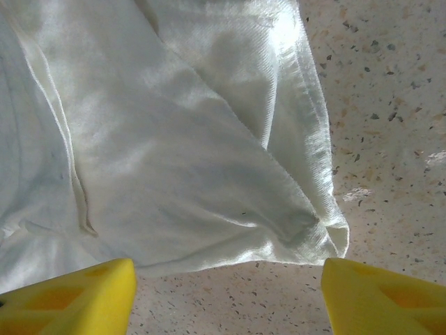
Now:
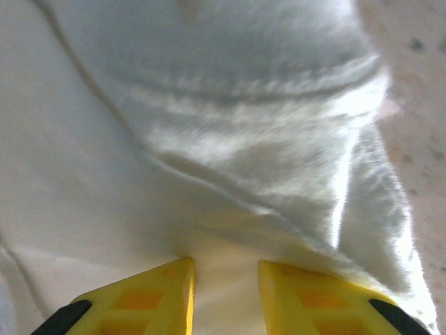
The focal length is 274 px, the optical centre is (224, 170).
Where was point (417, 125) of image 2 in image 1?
[382, 160]
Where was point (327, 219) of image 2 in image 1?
[328, 212]
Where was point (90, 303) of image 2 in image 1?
on the gripper
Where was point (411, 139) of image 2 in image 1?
[379, 167]
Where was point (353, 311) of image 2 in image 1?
on the gripper
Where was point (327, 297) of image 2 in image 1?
on the gripper
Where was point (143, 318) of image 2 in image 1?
on the gripper
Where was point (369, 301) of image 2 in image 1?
on the gripper
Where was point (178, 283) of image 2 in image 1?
on the gripper
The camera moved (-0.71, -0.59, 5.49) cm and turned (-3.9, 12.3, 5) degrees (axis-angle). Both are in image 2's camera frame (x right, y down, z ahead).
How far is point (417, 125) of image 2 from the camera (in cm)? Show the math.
Match in image 1: (382, 160)
Lens distortion: small
Corrected for the turn = (382, 160) rotated by (3.9, -12.3, -5) degrees = (310, 133)
Shift in x = 310 - 417 = -107 px
Pixels from centre = 310 - 224 = 86 px
Depth = (focal length * move right - pixels from centre * move ahead) / shift = (274 * (-0.71) - 86 * 5.49) / (-107) = (-194.54 - 472.14) / (-107) = -666.68 / (-107) = 6.2 cm
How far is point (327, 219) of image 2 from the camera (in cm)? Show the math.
Match in image 1: (328, 212)
Lens distortion: small
Corrected for the turn = (328, 212) rotated by (3.9, -12.3, -5) degrees = (267, 185)
Shift in x = 267 - 327 = -60 px
Pixels from centre = 267 - 224 = 43 px
Depth = (focal length * move right - pixels from centre * move ahead) / shift = (274 * (-0.71) - 43 * 5.49) / (-60) = (-194.54 - 236.07) / (-60) = -430.61 / (-60) = 7.2 cm
